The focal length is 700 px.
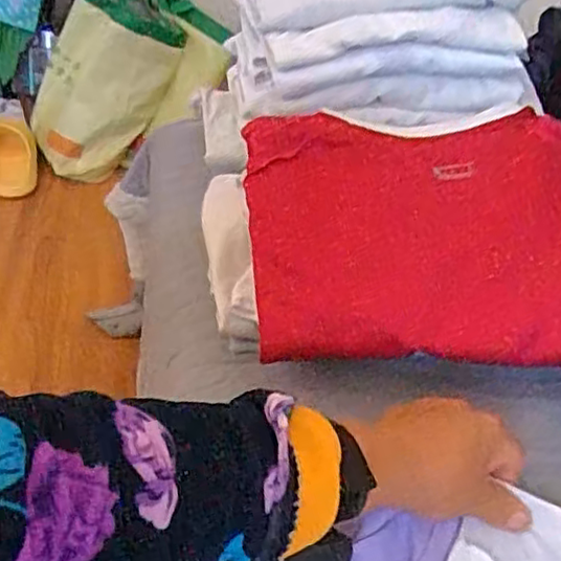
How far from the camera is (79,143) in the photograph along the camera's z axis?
1.48 meters

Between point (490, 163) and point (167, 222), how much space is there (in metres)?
0.55

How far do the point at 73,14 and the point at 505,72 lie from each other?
102.9 cm

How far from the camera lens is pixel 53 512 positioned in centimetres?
21.3

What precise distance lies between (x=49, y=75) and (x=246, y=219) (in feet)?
3.90

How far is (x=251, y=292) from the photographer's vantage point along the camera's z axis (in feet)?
1.78

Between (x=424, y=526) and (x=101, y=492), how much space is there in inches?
9.84

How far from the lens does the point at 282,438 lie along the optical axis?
307mm

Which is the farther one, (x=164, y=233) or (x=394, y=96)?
(x=164, y=233)

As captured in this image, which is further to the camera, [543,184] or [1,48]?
[1,48]

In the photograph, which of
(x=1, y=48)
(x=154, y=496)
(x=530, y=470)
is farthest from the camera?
(x=1, y=48)

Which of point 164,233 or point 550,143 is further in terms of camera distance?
point 164,233

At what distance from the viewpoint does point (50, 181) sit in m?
1.45

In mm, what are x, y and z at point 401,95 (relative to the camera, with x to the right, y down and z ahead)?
(103, -158, 635)

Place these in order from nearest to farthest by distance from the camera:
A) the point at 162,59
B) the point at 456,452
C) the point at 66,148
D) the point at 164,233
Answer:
the point at 456,452, the point at 164,233, the point at 162,59, the point at 66,148

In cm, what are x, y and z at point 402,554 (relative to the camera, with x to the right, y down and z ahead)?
(7.1, 15.9, 40.3)

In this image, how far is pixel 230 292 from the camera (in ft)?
1.75

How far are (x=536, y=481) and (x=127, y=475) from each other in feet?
1.08

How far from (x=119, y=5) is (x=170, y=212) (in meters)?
0.71

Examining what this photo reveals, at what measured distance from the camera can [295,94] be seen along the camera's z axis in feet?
2.06

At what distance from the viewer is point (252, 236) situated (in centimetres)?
54.4

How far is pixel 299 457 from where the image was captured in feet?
1.01

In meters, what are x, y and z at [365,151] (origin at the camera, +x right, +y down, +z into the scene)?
(0.063, -0.097, 0.551)
